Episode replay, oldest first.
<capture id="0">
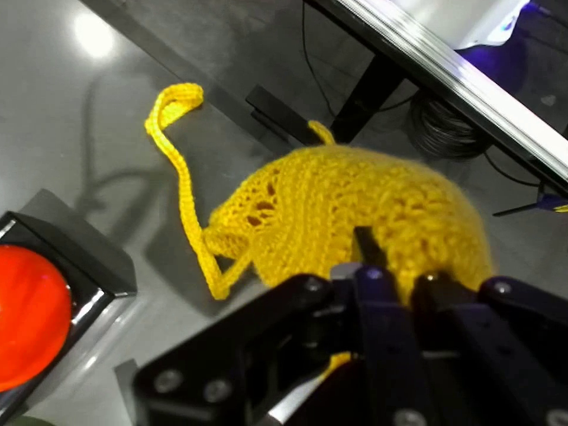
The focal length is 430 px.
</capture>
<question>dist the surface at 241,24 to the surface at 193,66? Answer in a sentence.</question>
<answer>It comes to 21.7 cm.</answer>
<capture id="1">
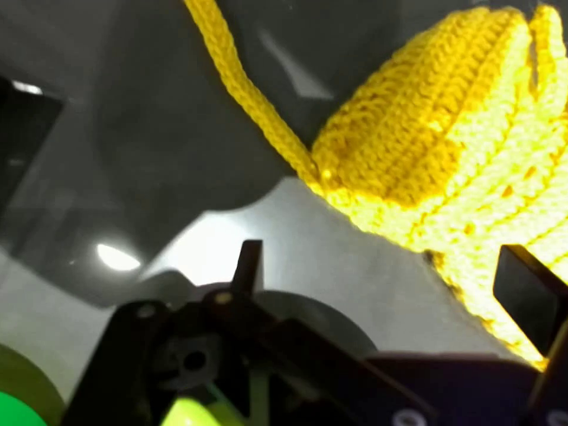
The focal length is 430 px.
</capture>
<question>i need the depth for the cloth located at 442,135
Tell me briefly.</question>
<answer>18.8 cm from the camera.</answer>
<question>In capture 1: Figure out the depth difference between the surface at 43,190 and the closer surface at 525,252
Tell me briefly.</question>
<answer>Looks like 6.2 cm.</answer>
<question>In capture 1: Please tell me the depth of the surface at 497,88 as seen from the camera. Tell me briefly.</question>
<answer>About 18.4 cm.</answer>
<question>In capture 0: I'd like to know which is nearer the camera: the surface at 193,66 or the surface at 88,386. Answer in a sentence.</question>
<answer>That's the surface at 88,386.</answer>
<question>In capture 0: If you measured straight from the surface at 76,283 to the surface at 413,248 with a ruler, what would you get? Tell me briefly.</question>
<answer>About 23.7 cm apart.</answer>
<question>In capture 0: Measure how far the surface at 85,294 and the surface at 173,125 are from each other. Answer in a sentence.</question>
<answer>My estimate is 17.2 cm.</answer>
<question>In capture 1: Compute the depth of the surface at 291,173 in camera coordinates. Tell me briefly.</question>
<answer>Around 23.1 cm.</answer>
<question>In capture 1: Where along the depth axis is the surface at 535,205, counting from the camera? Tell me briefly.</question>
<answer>Close to 19.6 cm.</answer>
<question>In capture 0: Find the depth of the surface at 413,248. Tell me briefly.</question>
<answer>Estimated at 14.0 cm.</answer>
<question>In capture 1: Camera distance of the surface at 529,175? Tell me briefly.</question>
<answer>About 19.6 cm.</answer>
